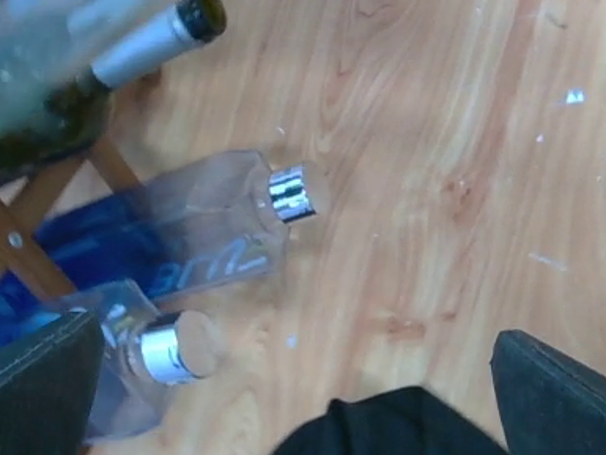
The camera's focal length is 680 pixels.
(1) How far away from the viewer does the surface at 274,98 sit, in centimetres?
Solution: The surface at 274,98 sits about 48.3 cm away.
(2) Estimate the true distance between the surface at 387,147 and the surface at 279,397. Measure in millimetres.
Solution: They're about 184 mm apart.
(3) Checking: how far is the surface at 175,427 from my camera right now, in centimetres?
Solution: About 50.3 cm.
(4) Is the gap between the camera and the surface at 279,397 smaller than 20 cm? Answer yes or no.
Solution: No.
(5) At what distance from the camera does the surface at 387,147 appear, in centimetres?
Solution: Depth: 43.9 cm.
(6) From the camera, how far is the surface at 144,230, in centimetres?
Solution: Its depth is about 41.4 cm.
